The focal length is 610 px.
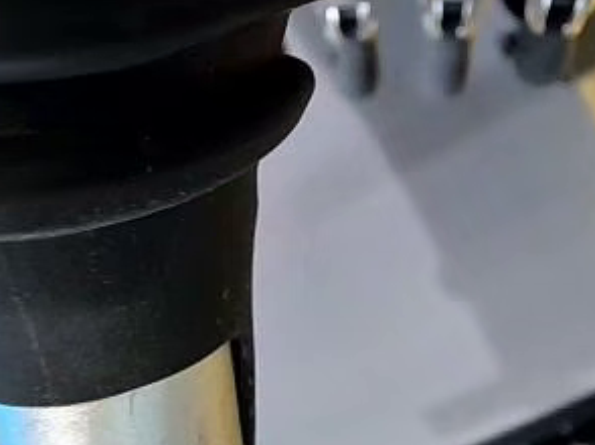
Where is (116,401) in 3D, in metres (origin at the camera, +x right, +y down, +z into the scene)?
(-0.020, 0.020, 0.076)

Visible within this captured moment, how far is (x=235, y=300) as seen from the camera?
3.11 inches

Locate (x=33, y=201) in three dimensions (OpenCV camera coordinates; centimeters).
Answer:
(-2.3, -0.2, 5.7)

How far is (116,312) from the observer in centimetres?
6.9

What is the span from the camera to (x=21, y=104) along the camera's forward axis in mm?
56

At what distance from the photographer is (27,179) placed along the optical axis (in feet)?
0.186

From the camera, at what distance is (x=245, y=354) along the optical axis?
0.086 m

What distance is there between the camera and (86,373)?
0.073m

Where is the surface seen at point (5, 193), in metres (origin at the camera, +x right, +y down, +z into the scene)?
(-0.025, -0.003, 0.057)

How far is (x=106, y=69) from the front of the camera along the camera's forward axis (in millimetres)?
53

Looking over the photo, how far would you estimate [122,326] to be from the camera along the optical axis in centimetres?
7.0

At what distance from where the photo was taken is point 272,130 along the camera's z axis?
64 millimetres
